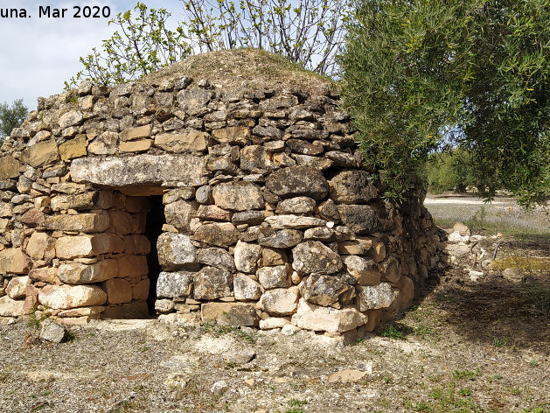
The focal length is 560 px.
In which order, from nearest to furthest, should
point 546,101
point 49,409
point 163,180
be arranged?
point 49,409 < point 546,101 < point 163,180

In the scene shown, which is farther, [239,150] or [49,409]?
[239,150]

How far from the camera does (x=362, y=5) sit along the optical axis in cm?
612

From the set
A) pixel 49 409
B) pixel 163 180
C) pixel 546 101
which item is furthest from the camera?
pixel 163 180

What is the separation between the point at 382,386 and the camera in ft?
16.2

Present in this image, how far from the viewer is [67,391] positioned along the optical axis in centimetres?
476

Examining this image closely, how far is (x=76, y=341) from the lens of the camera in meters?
6.05

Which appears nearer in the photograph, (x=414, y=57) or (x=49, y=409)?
(x=49, y=409)

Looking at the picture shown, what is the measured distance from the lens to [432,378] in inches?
202

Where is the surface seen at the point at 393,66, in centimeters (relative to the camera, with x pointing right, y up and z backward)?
(116, 138, -560)

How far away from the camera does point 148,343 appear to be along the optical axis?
19.5ft

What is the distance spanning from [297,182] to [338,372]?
2030 millimetres

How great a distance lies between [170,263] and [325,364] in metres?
2.18

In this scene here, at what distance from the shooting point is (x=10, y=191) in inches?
290

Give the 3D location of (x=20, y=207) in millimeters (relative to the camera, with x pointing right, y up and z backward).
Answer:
(-3380, -17, -7145)

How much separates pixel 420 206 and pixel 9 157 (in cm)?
614

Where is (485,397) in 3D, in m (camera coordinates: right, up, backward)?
(1.70, -1.55, -4.69)

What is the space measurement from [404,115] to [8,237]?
17.2 ft

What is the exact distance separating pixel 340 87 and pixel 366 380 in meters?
3.43

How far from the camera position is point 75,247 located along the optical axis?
22.0ft

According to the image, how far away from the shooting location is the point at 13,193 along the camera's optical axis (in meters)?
7.35

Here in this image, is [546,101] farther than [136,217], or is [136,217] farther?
[136,217]

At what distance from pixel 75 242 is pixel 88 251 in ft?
0.73
